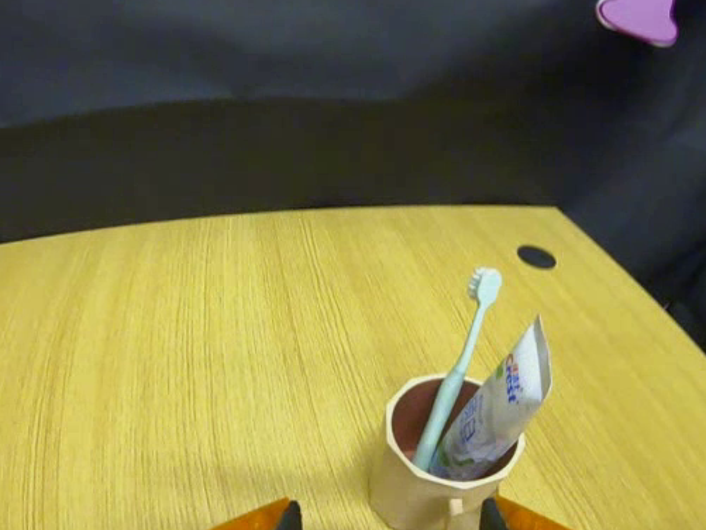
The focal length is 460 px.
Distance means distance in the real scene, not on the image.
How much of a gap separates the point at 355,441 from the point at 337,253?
9.25 inches

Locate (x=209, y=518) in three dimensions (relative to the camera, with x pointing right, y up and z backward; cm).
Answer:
(-8.7, -15.8, -20.9)

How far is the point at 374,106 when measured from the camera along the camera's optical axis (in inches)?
15.89

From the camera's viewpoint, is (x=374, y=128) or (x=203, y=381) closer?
(x=203, y=381)

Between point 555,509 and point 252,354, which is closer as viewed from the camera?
point 555,509

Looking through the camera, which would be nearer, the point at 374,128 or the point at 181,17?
the point at 181,17

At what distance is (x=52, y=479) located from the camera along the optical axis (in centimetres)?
20.9

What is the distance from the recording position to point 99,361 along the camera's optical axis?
309 millimetres

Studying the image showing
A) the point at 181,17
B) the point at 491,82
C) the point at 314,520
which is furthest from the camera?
the point at 491,82

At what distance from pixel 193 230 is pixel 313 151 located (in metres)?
0.16

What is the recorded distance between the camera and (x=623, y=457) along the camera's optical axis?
279 millimetres

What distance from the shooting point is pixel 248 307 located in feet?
1.27

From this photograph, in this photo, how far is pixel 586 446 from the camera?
289mm

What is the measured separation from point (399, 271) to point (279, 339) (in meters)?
0.15

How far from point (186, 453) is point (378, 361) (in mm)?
168

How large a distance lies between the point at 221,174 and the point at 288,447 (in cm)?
30.0

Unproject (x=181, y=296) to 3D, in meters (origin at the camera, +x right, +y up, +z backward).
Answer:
(-0.157, -0.028, -0.390)

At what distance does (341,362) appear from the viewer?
13.57 inches

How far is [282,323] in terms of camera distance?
0.38 meters

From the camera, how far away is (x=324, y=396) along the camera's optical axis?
1.027 ft

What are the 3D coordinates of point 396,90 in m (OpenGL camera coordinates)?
(0.036, 0.187, -0.395)

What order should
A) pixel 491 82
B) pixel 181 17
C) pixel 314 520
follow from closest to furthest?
pixel 314 520 → pixel 181 17 → pixel 491 82

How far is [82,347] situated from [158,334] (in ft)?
0.23
